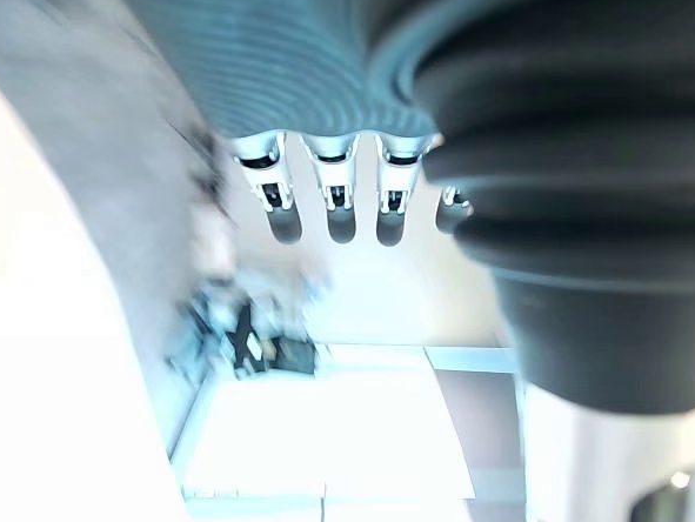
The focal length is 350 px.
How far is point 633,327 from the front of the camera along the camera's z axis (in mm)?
60

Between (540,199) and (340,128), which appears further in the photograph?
(340,128)

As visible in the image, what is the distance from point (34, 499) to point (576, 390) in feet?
0.794

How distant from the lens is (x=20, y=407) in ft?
0.565

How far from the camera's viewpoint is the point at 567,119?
5.5 centimetres

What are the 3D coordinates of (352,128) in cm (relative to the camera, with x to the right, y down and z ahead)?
(0.1, -3.4, 9.4)

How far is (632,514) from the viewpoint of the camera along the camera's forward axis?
0.231 feet

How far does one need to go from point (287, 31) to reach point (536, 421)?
9.8 centimetres

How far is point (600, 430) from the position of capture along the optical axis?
68 millimetres

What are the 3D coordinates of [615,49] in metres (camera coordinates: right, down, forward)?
(0.035, -0.028, 0.047)

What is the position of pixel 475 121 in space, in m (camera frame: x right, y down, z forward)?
(0.023, -0.025, 0.065)

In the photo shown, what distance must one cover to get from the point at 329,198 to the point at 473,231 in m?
0.094

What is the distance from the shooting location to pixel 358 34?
0.068 meters

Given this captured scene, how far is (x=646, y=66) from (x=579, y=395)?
2.25 inches

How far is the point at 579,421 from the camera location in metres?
0.070

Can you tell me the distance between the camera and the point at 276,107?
90 mm

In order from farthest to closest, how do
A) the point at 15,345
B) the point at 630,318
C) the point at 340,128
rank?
the point at 15,345 → the point at 340,128 → the point at 630,318

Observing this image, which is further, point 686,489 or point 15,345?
point 15,345

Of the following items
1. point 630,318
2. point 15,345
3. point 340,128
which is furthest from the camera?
point 15,345

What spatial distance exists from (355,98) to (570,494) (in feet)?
0.332

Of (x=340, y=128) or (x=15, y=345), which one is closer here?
(x=340, y=128)

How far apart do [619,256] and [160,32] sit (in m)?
0.097

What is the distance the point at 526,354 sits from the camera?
0.076 metres
